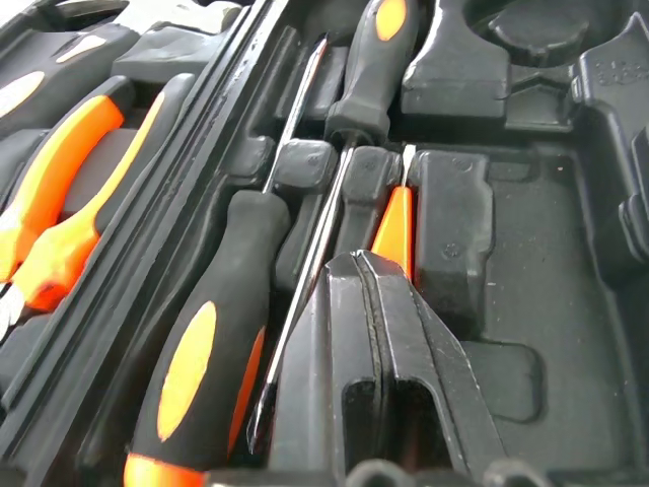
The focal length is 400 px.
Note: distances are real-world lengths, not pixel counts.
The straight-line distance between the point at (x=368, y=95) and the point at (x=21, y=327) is 12.7 centimeters.
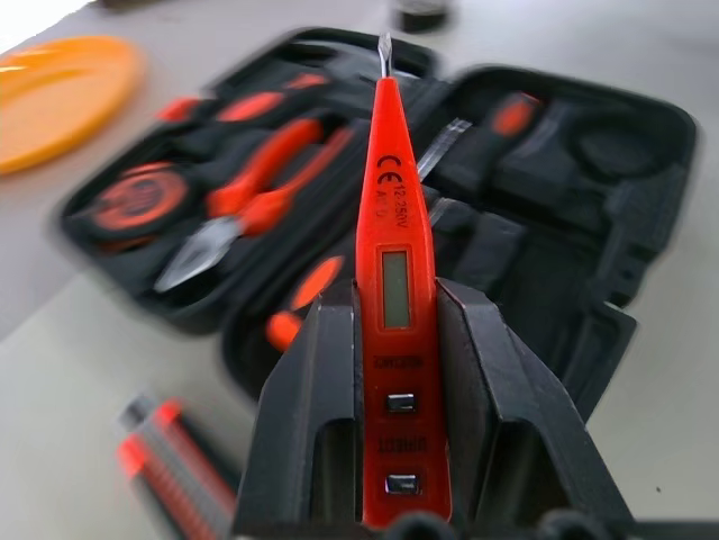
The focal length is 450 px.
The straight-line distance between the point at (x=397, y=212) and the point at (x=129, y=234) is 19.6 centimeters.
